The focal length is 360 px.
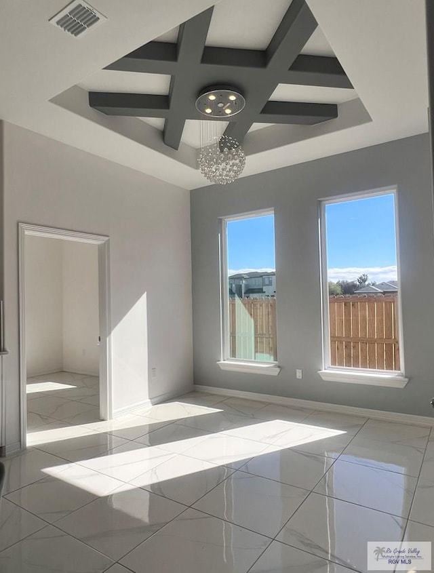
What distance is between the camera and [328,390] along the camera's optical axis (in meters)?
4.30

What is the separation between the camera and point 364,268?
166 inches

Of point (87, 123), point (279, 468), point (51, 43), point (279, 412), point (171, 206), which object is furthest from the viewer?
point (171, 206)

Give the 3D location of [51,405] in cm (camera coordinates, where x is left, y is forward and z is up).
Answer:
(215, 473, -155)

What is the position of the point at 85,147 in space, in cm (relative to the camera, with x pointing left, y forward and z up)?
(142, 390, 149)

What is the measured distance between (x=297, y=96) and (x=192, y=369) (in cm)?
379

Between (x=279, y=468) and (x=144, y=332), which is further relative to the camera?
(x=144, y=332)

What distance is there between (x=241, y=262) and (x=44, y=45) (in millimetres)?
3377

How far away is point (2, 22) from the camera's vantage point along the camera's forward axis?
2113mm

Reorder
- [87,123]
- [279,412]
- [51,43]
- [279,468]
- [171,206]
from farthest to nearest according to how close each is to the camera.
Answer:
[171,206], [279,412], [87,123], [279,468], [51,43]

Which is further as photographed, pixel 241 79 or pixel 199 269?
pixel 199 269

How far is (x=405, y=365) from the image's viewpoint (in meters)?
3.86

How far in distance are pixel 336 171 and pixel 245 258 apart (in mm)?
1604

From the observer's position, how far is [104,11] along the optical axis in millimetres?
2062

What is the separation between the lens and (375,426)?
12.3 feet

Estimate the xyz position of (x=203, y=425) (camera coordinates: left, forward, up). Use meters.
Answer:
(0.14, 3.89, -1.49)

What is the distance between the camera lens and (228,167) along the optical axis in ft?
10.8

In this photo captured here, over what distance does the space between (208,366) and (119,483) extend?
269 cm

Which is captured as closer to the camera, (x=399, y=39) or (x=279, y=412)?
(x=399, y=39)

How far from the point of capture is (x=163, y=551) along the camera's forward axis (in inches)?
77.2

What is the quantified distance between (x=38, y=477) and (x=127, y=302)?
2.10m

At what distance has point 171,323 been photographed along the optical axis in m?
5.08

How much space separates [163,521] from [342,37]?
3.25 metres
